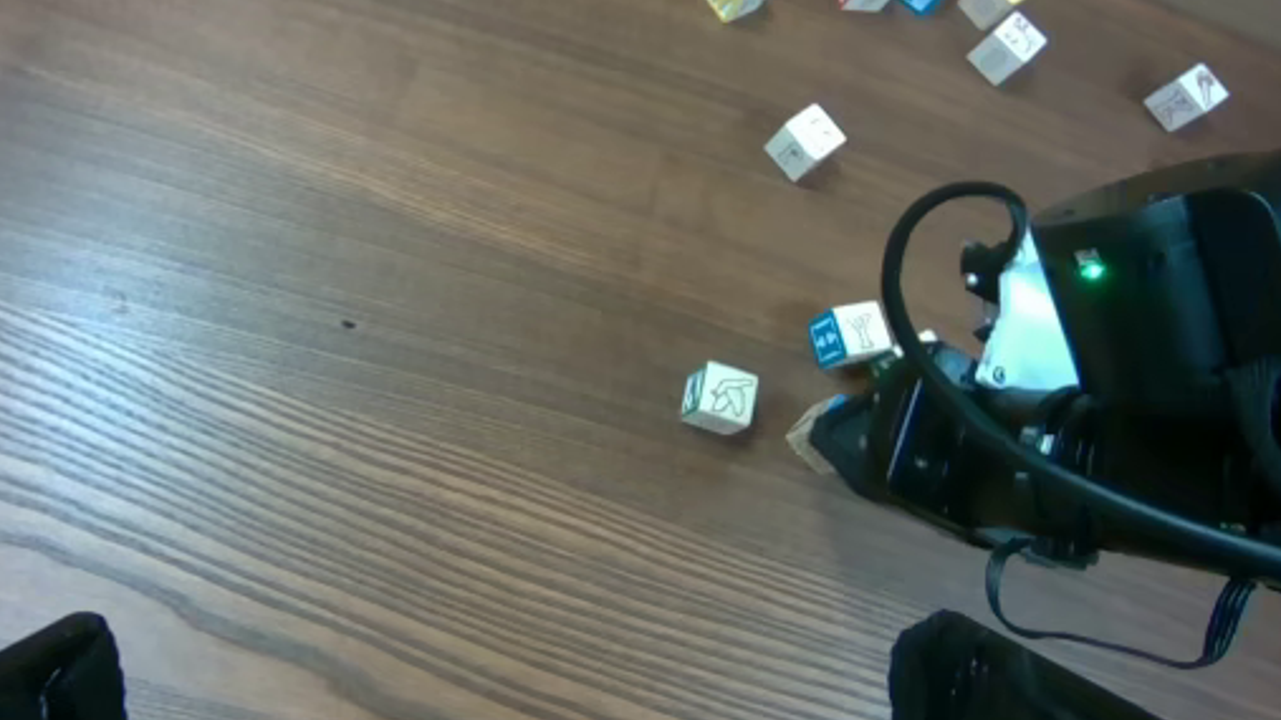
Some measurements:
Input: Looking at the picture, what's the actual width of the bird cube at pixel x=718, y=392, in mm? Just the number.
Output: 37
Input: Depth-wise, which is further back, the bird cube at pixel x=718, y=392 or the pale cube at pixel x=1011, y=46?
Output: pale cube
